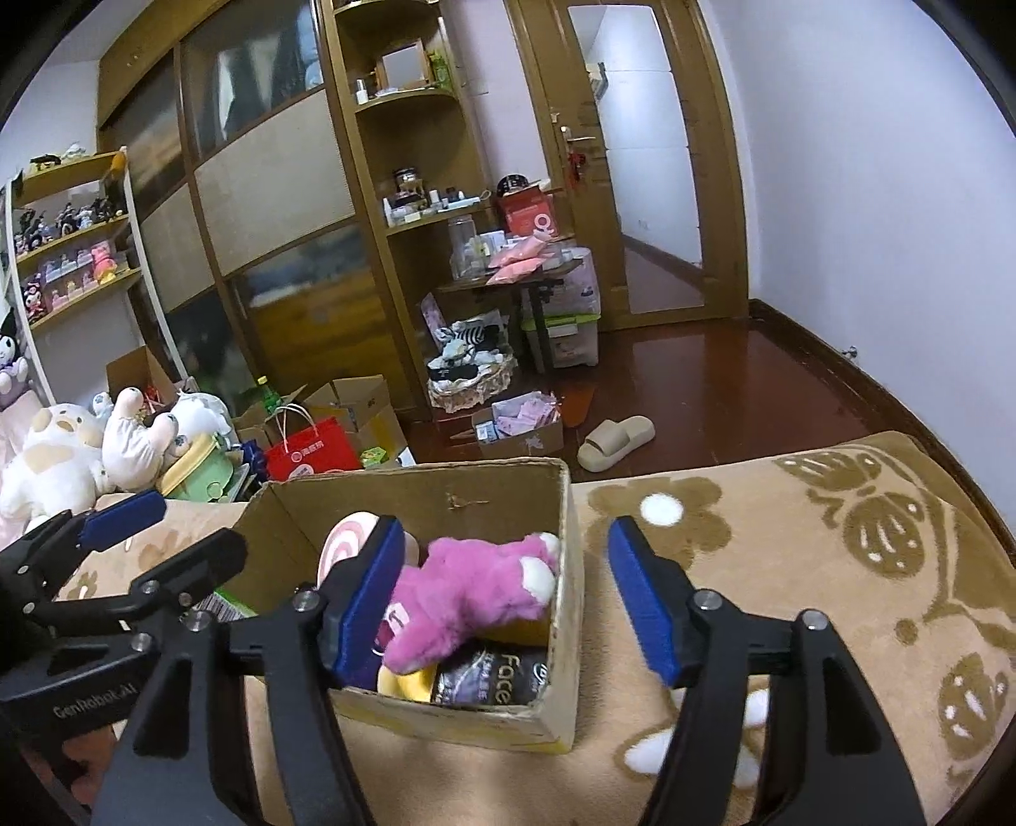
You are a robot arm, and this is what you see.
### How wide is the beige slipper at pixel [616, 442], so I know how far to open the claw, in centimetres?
11.4 cm

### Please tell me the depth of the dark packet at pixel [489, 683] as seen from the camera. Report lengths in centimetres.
16.0 cm

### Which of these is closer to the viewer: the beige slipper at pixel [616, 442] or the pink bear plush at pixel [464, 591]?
the pink bear plush

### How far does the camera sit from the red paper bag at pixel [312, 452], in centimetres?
91.4 cm

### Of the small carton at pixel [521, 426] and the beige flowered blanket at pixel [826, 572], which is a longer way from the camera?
the small carton

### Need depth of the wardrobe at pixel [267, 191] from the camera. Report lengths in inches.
38.6 in

